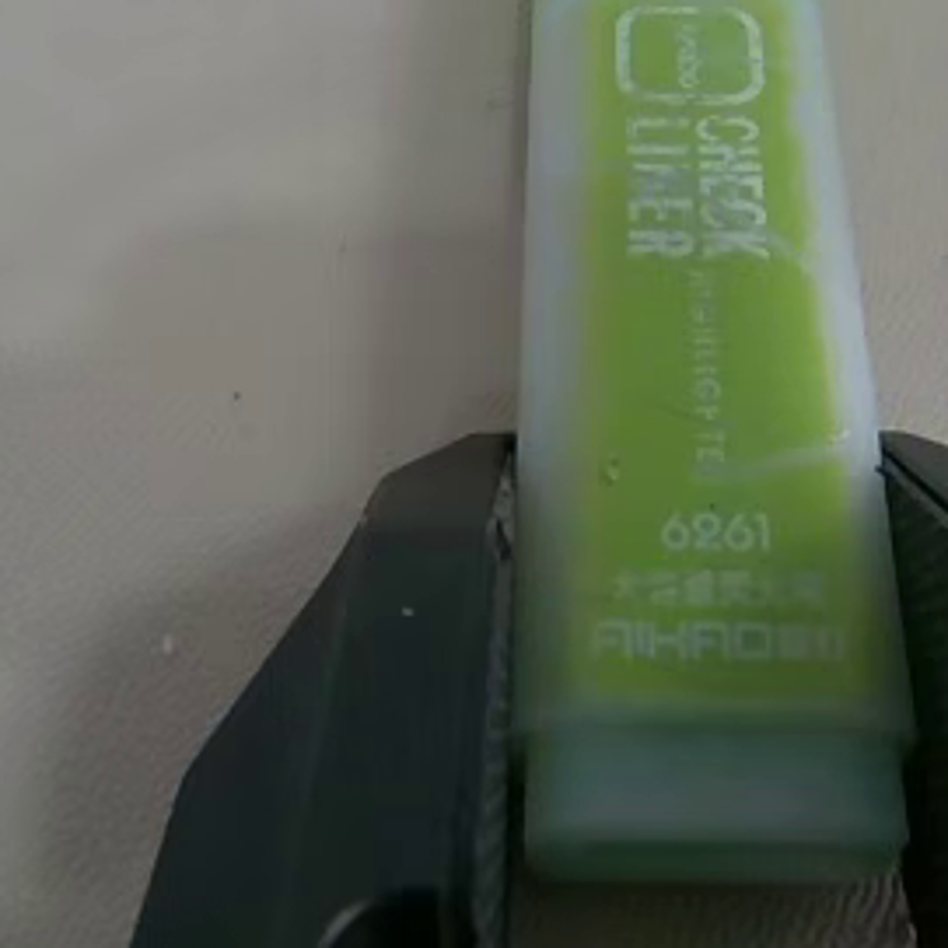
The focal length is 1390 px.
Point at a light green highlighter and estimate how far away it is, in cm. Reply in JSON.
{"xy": [711, 704], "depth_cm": 8.2}
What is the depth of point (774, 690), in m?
0.083
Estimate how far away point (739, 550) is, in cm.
8.7
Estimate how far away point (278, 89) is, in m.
0.132
